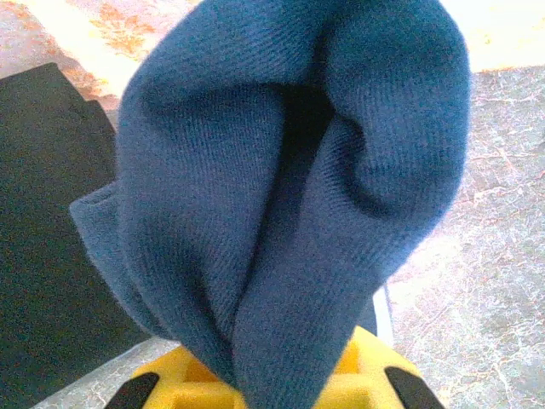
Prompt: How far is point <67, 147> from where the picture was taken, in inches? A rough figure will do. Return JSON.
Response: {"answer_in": 10}

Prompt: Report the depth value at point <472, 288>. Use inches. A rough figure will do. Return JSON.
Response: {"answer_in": 13}

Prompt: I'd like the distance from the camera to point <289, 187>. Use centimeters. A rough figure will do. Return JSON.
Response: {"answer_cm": 7}

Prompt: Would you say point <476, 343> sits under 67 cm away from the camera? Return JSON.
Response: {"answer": true}

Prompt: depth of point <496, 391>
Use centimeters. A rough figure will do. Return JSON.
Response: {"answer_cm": 31}

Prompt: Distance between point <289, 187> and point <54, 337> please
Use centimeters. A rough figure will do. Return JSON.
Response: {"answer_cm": 25}

